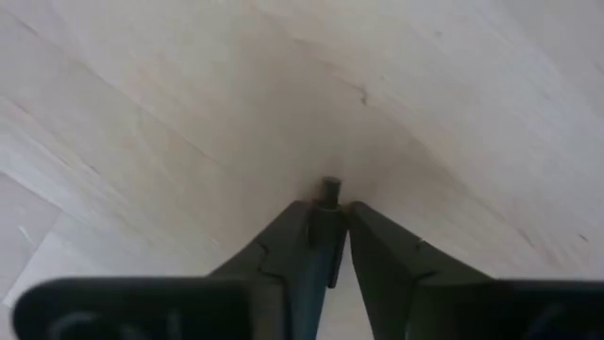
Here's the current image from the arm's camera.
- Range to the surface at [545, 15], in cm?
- 8.3cm
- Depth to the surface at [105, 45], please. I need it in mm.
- 79mm
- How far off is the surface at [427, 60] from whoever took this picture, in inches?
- 3.3in
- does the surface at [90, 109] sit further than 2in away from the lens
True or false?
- true
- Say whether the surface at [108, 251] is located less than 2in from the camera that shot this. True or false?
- false
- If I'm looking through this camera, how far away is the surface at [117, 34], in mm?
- 79mm
